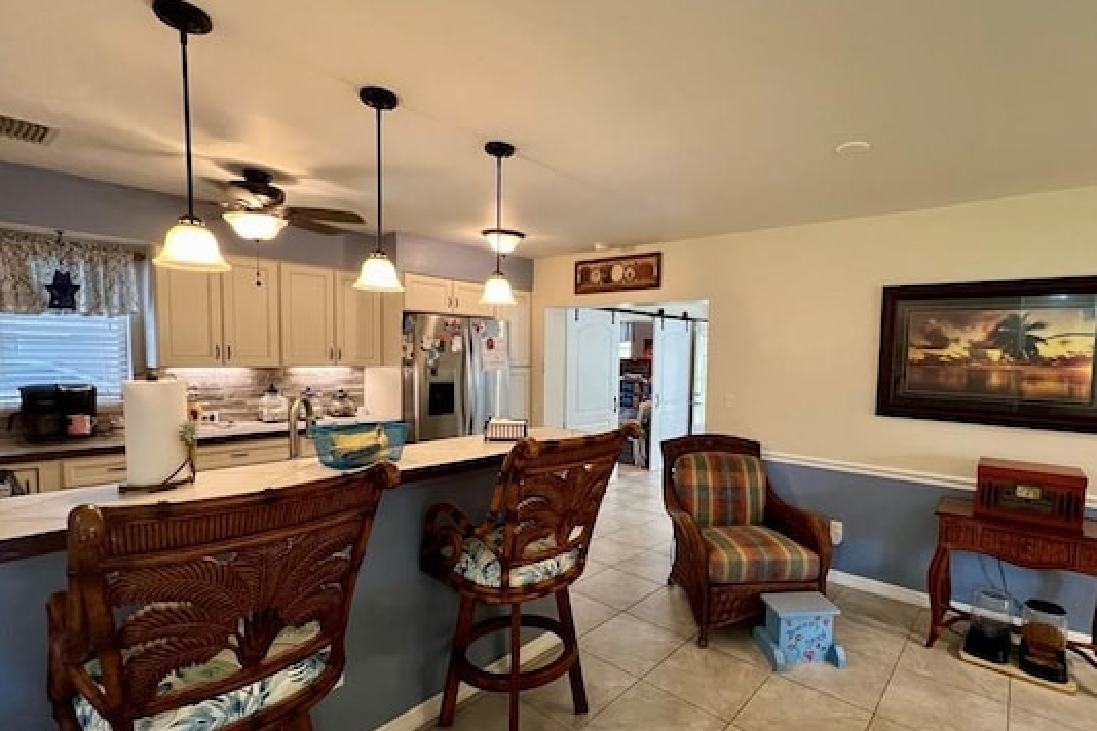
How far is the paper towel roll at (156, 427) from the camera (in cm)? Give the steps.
Endpoints: (157, 379), (158, 487)
Physical span: about 28.7 cm
Span in pixels = sqrt((158 - 157)^2 + (487 - 379)^2) = 108 px
Focal length: about 520 px
Depth = focal length * physical span / span in pixels = 520 * 28.7 / 108 = 138.2 cm
